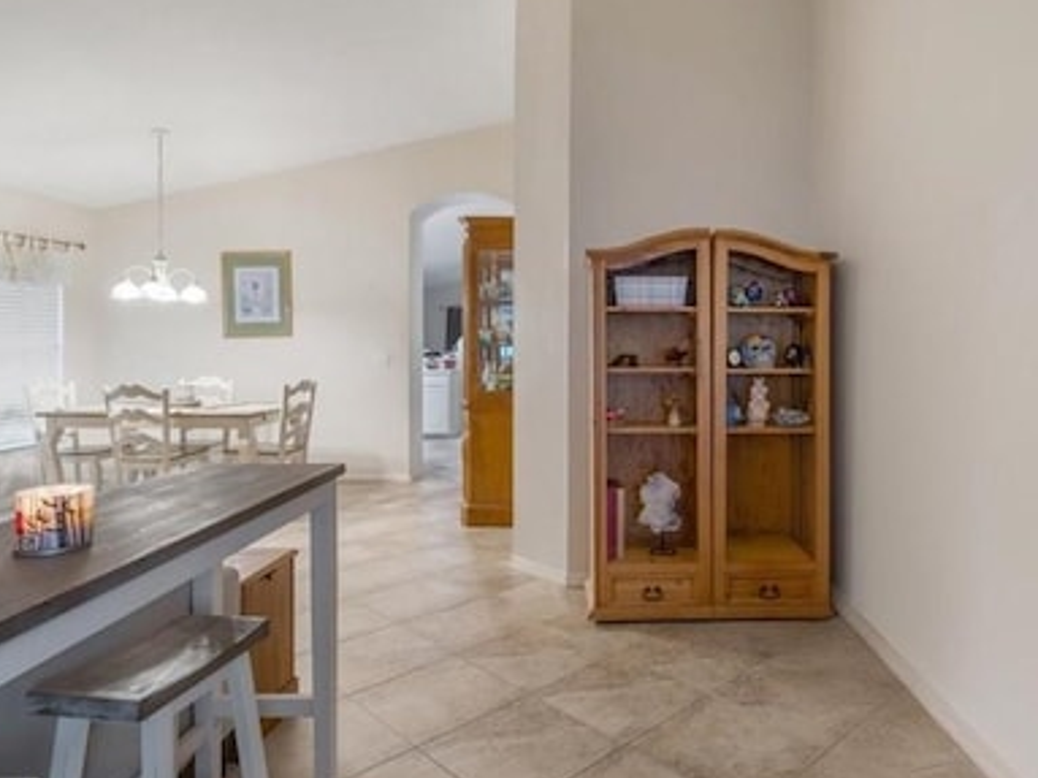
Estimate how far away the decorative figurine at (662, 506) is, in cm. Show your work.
Endpoints: (660, 469), (659, 554)
True size ~ 36.9 cm
Apparent size = sqrt((660 - 659)**2 + (554 - 469)**2) = 85 px
Focal length ~ 760 px
Depth = focal length * true size / apparent size = 760 * 36.9 / 85 = 329.9 cm
